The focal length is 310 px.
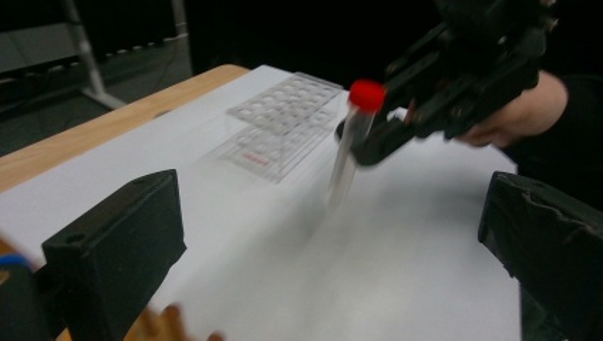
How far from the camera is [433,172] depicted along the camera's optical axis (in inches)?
16.68

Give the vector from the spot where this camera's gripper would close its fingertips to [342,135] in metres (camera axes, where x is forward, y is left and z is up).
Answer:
(0.093, -0.017, 0.031)

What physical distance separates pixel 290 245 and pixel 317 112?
22.5cm

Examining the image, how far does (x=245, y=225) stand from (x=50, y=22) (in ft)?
5.605

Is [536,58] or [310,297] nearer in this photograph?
[536,58]

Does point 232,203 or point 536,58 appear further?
point 232,203

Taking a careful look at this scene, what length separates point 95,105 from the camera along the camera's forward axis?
5.280 ft

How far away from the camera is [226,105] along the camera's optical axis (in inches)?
20.25

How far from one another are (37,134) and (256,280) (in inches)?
63.82

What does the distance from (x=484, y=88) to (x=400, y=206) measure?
204mm

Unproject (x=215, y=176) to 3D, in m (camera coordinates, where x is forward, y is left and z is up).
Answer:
(0.375, 0.105, -0.007)

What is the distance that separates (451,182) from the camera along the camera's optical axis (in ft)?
1.348

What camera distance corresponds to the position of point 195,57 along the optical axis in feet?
4.945

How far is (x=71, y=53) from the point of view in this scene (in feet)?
4.892

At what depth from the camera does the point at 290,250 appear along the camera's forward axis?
30.3 centimetres

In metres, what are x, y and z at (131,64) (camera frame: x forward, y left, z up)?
(2.067, 1.145, 0.719)

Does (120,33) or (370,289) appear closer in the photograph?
(370,289)

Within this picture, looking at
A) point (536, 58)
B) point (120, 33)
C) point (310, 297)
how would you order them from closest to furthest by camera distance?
point (536, 58)
point (310, 297)
point (120, 33)

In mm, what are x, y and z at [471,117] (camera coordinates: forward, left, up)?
(189, -104, 33)

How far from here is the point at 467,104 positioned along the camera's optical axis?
0.618 ft

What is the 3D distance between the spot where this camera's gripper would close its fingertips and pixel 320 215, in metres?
0.234

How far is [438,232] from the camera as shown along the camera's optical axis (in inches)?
13.40

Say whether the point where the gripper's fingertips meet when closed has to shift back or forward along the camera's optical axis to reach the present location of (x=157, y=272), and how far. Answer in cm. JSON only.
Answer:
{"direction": "back", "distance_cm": 3.5}

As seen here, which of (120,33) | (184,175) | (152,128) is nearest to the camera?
(184,175)

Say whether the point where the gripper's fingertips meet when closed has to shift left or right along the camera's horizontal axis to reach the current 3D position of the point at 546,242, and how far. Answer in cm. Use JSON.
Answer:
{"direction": "right", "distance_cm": 4.4}

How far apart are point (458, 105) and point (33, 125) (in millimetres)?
1839

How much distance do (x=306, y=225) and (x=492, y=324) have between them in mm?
188
